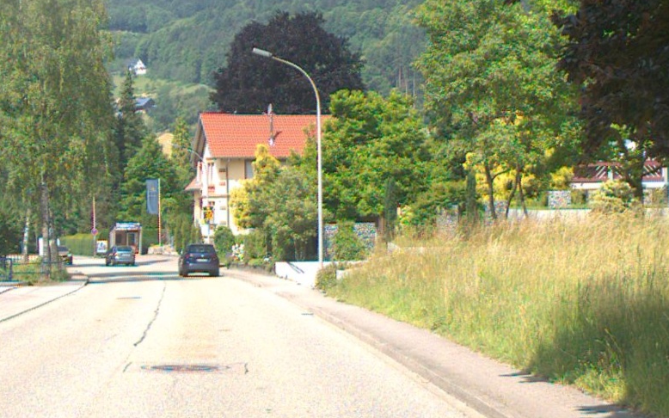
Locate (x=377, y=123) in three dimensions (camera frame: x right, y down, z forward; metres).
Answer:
(2.27, -4.37, 74.64)

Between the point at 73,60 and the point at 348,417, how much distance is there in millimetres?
48880

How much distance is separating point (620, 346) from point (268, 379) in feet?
13.6

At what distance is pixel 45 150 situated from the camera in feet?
195

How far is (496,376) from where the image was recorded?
15.0 m

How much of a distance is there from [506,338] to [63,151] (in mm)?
45621

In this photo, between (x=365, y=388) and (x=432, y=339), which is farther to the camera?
(x=432, y=339)

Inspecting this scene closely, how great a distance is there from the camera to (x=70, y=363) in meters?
17.9

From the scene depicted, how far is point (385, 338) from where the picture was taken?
21.2m

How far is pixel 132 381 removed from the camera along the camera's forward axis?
1536cm

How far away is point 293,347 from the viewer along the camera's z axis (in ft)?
67.4

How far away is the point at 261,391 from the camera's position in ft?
47.5

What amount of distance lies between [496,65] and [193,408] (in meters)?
27.5

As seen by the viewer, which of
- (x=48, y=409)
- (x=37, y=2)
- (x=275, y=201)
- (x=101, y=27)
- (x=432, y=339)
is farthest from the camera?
(x=101, y=27)

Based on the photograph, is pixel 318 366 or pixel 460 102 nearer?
pixel 318 366

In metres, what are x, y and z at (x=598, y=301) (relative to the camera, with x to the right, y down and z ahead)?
(2.61, 0.88, 13.89)

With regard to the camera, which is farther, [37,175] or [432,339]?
[37,175]

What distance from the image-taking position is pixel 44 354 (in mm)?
19752

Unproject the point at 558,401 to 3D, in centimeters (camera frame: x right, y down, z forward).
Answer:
(201, 165, 1254)

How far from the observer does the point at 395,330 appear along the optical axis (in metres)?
23.0

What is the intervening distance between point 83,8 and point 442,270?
45.3 metres

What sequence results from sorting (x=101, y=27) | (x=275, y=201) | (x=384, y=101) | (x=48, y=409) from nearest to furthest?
(x=48, y=409) < (x=275, y=201) < (x=101, y=27) < (x=384, y=101)

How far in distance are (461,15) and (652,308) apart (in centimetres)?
2597
